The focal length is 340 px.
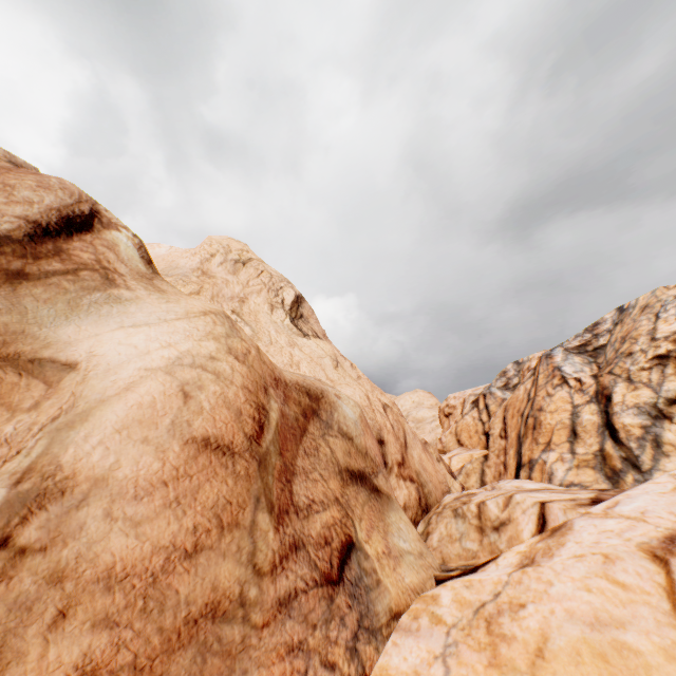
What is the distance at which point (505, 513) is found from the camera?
7211 mm

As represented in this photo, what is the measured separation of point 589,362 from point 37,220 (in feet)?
81.7

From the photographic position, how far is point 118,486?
405cm

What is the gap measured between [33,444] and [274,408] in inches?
128

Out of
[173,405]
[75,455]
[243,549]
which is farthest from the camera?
[173,405]

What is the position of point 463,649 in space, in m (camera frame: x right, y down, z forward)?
(1.74, 4.32, 4.70)

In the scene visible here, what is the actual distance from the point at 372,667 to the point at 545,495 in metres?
4.55

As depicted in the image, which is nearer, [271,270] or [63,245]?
[63,245]

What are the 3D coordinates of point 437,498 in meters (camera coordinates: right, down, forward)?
(3.45, 5.53, 11.69)

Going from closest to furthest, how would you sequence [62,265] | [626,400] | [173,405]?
[173,405] < [62,265] < [626,400]

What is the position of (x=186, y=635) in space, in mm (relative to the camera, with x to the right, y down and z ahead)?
(-1742, 3417, 3885)

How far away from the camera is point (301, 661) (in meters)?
4.41

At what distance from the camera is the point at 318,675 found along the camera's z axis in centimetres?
449

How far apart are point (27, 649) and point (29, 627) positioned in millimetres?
173

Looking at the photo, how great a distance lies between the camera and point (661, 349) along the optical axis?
14875 mm

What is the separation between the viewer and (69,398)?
4.76 m

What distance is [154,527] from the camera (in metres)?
4.04

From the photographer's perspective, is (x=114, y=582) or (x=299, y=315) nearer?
(x=114, y=582)

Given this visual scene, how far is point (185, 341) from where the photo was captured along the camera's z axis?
5.48 metres

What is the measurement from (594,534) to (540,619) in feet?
5.13

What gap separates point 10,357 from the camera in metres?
4.86

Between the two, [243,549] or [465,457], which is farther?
[465,457]

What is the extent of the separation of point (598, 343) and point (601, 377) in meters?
5.16
